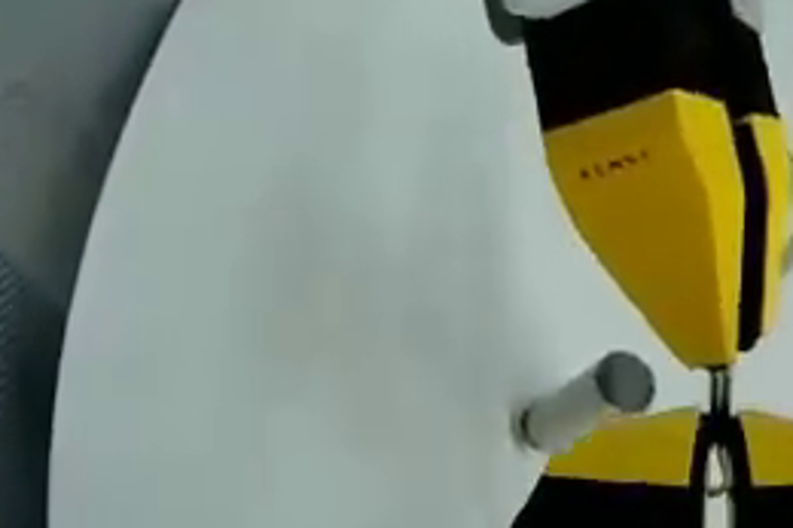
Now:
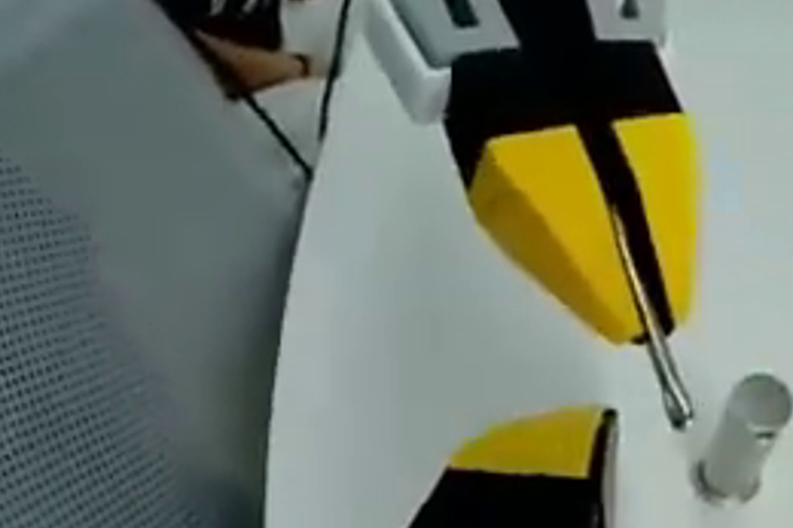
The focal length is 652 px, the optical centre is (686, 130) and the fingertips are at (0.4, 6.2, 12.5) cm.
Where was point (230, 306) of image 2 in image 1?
[75, 92]
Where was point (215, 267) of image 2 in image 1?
[79, 31]
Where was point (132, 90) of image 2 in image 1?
out of view
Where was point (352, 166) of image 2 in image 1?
out of view
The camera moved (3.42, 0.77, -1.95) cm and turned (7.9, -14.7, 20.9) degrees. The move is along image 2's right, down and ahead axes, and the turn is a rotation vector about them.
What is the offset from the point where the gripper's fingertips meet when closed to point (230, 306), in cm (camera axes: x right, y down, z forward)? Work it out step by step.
Same point in image 1: (75, 92)
Lens distortion: too large to triangulate
Estimated depth ~ 22.3 cm
Right of the camera ~ -19.7 cm
Down from the camera ~ 7.6 cm
Offset = (right, down, depth) - fingertips = (-19.7, 7.6, 22.3) - (0.4, 6.2, 12.5) = (-20.1, 1.4, 9.8) cm
Is that point where the fingertips would close? no
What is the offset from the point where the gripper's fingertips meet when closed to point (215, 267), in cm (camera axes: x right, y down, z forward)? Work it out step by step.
Same point in image 1: (79, 31)
Lens distortion: too large to triangulate
Estimated depth ~ 22.2 cm
Right of the camera ~ -20.3 cm
Down from the camera ~ 5.9 cm
Offset = (right, down, depth) - fingertips = (-20.3, 5.9, 22.2) - (0.4, 6.2, 12.5) = (-20.7, -0.3, 9.7) cm
Is that point where the fingertips would close? no
